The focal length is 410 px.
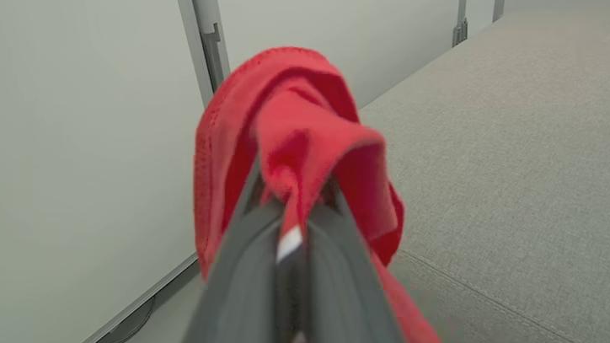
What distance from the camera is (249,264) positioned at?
68 mm

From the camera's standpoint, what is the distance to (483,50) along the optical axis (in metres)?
0.824

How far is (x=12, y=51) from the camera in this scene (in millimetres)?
489

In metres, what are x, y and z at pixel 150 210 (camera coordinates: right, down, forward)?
(-0.272, 0.067, 0.733)

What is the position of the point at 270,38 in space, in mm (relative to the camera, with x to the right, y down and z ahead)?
(-70, -268, 804)

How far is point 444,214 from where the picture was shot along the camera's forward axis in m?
0.465

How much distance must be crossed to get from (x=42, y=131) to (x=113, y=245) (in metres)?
0.234

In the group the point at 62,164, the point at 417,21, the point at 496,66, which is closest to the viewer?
the point at 62,164

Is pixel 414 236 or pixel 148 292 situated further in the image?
pixel 148 292

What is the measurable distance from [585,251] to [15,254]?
697 mm

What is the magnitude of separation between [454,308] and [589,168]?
0.781ft

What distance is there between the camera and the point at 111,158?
2.105ft

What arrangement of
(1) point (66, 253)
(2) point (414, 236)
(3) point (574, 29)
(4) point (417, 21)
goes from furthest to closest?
(4) point (417, 21), (3) point (574, 29), (1) point (66, 253), (2) point (414, 236)

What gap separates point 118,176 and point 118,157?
1.30 inches

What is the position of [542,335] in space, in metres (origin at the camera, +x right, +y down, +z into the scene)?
(0.206, 0.142, 0.371)

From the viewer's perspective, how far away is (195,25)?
677 mm

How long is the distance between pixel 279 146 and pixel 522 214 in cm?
43.1

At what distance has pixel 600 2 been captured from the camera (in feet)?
3.381

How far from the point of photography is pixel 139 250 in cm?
74.3

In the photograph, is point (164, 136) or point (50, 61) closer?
point (50, 61)

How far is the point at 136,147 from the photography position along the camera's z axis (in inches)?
26.38

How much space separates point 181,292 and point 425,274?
1.964 ft

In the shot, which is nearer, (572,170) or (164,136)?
(572,170)
